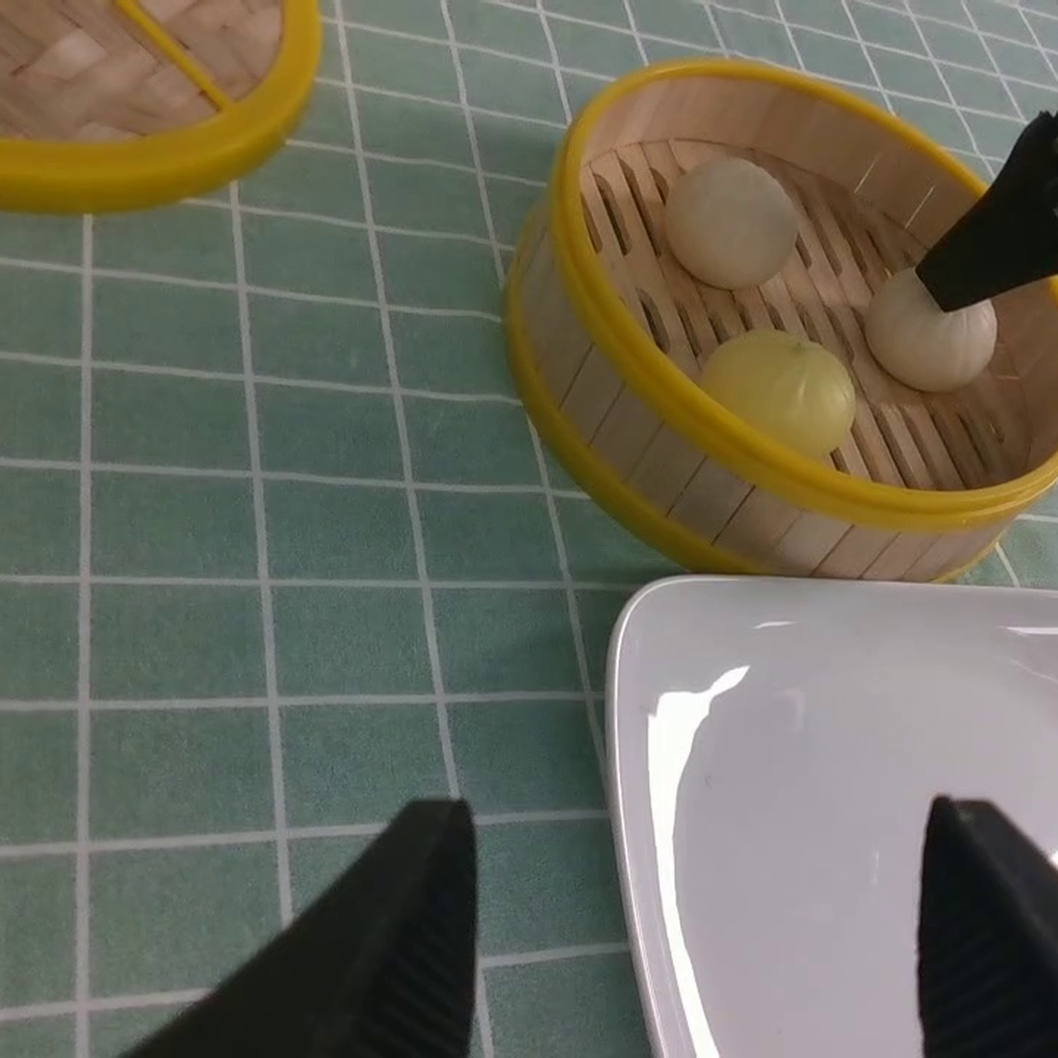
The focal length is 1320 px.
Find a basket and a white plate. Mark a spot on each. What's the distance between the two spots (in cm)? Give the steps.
Basket: at (888, 512), depth: about 43.5 cm
White plate: at (823, 700), depth: about 45.0 cm
Offset in the image plane: about 6.6 cm
Depth offset = 45.0 - 43.5 = 1.5 cm
Straight-line distance = sqrt(offset in the image plane^2 + depth offset^2) = sqrt(6.6^2 + 1.5^2) = 6.8 cm
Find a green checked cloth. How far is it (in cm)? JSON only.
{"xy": [169, 578], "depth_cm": 38.8}
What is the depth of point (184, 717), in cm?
36.5
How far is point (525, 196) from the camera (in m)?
0.545
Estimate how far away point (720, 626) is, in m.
0.434
